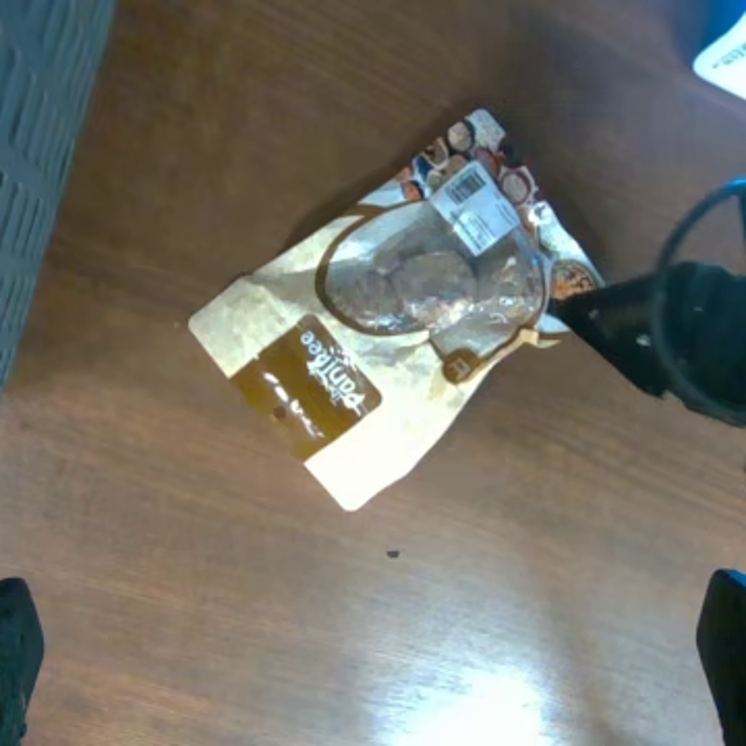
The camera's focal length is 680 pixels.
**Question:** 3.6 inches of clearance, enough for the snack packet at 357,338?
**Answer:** no

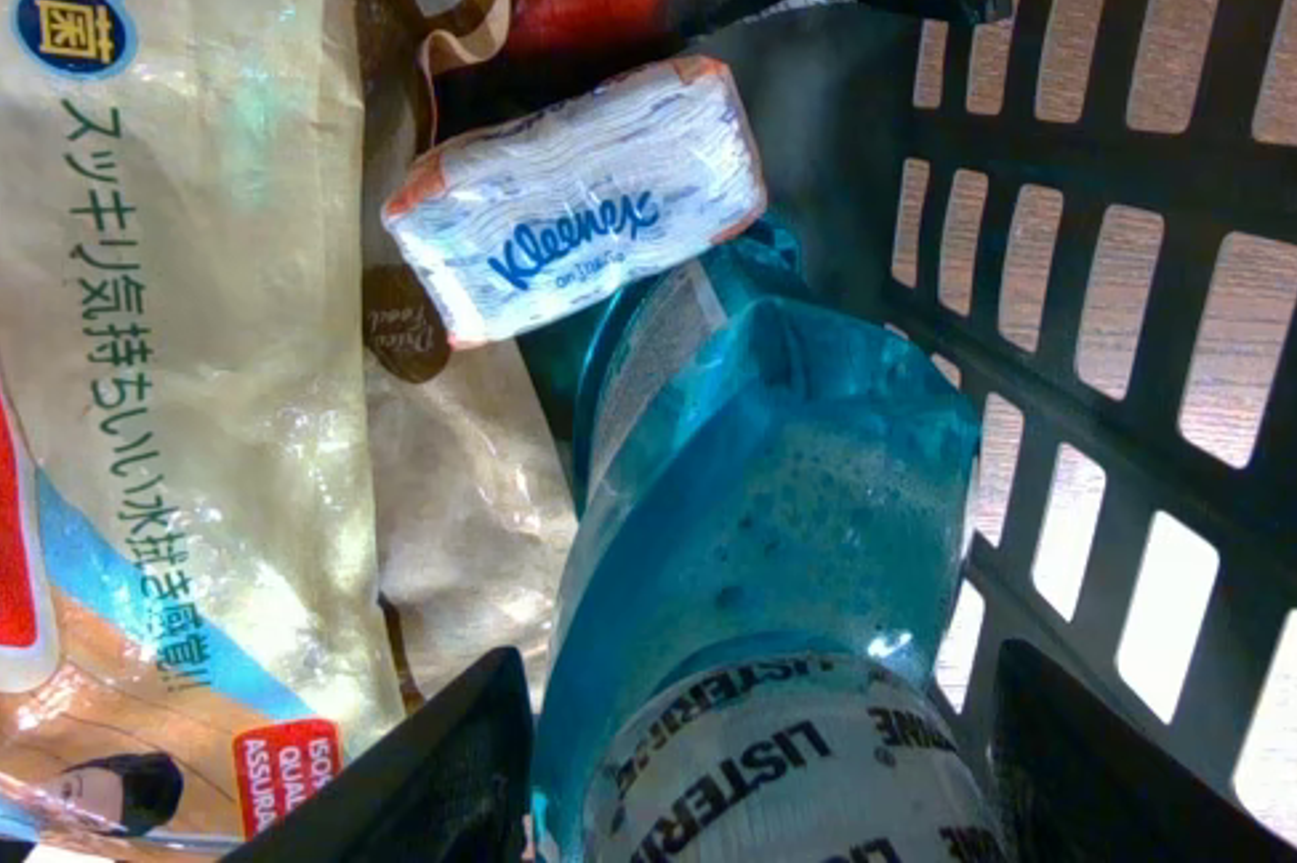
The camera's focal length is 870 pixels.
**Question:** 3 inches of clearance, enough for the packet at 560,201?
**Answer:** yes

